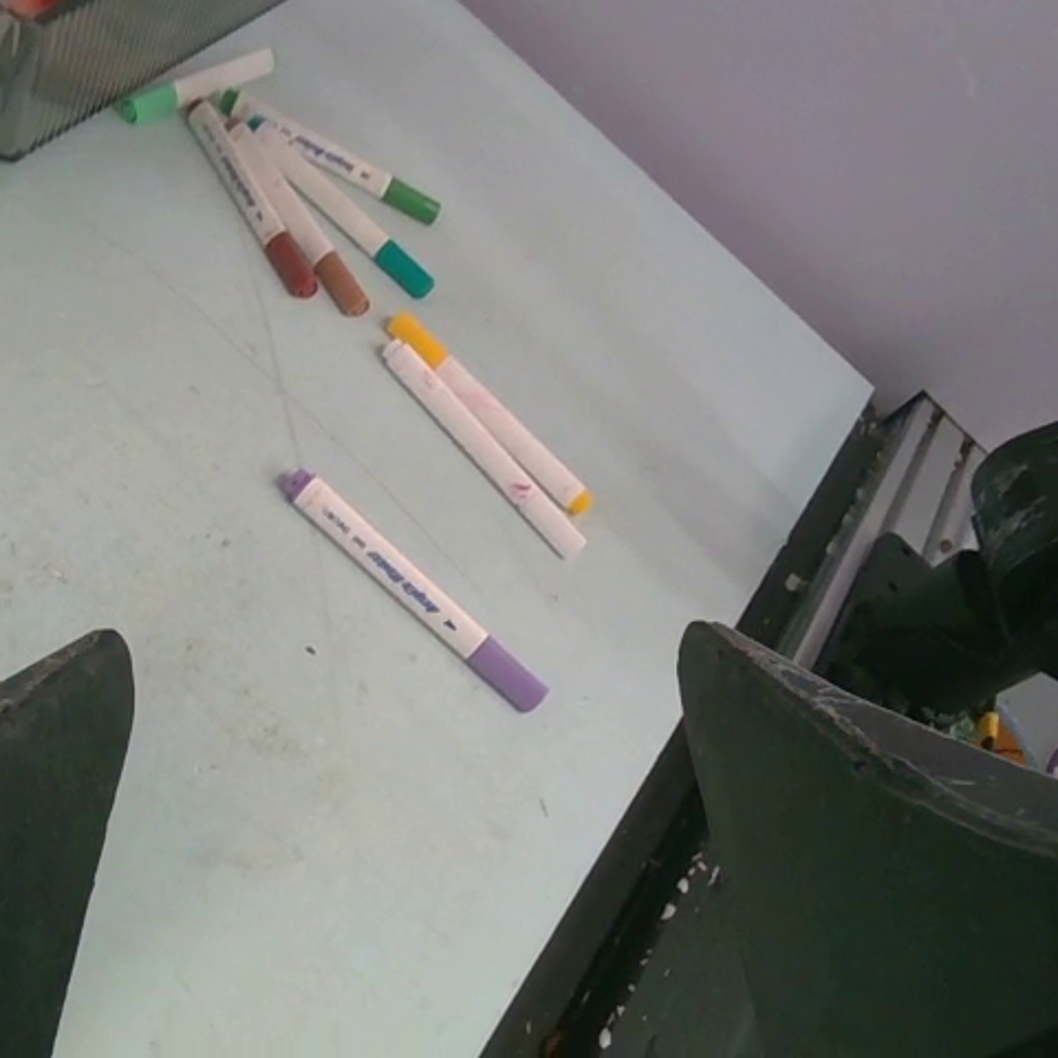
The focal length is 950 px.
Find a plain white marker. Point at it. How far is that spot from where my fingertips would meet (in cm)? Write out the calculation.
Where the fingertips would meet: at (402, 645), depth ≈ 14.9 cm
Plain white marker: at (404, 362), depth ≈ 41.8 cm
Forward = object depth − fingertip depth = 41.8 − 14.9 = 26.9 cm
Right of the fingertips ≈ -0.2 cm
Down from the fingertips ≈ -9.2 cm
Total distance = √(forward² + right² + down²) = √(26.9² + (-0.2)² + (-9.2)²) = 28.4 cm
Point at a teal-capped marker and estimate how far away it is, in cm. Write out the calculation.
Pixel: (241, 104)
Opposite edges: (222, 94), (437, 216)
Size in the image = √((437 − 222)² + (216 − 94)²) = 247 px
Physical size ≈ 12.3 cm
Distance = focal length × physical size ÷ size in the image = 950 × 12.3 ÷ 247 = 47.3 cm
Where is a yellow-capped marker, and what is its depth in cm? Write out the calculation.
Pixel: (501, 424)
Opposite edges: (395, 317), (588, 511)
Size in the image = √((588 − 395)² + (511 − 317)²) = 274 px
Physical size ≈ 12.3 cm
Distance = focal length × physical size ÷ size in the image = 950 × 12.3 ÷ 274 = 42.6 cm
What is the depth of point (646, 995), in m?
0.303
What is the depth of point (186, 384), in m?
0.359
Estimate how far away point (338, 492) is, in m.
0.366
